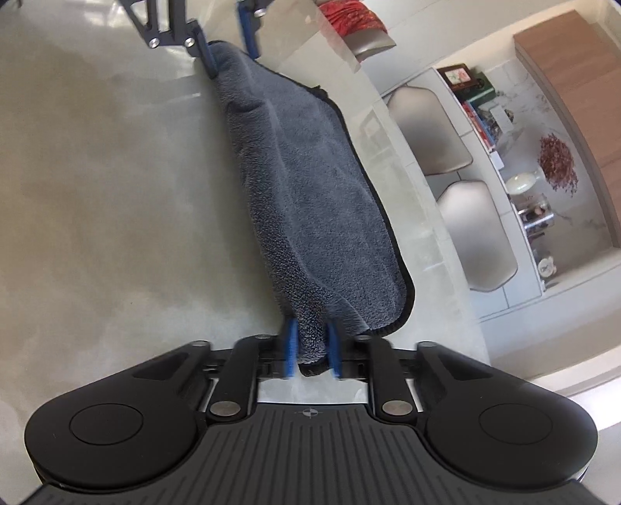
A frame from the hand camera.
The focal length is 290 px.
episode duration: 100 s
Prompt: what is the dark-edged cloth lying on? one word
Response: Table

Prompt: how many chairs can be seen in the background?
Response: Two chairs are visible.

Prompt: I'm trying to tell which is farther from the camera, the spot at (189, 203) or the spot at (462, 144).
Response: The spot at (462, 144) is more distant.

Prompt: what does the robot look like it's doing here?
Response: It looks like two grippers are handling a cloth, probably to fold or spread it.

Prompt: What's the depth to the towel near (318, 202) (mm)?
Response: It's about 223 millimeters away.

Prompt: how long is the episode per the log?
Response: 100 s

